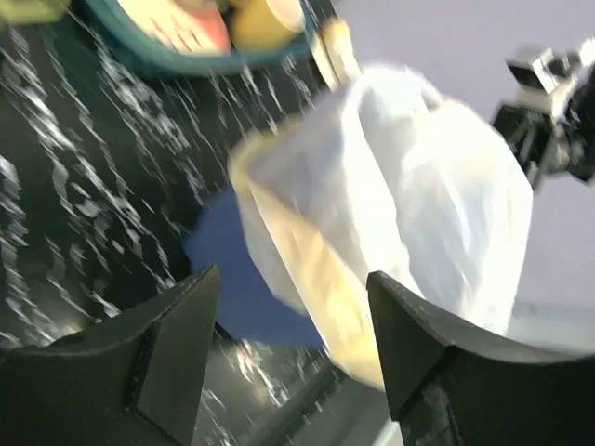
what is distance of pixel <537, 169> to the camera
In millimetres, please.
383 mm.
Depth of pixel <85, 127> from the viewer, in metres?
0.388 m.
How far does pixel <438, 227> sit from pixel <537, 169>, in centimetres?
16.9 cm.
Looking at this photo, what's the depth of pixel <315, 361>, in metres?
0.521 m.
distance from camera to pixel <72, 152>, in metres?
0.373 m.
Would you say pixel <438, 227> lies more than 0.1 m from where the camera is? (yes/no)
Yes.
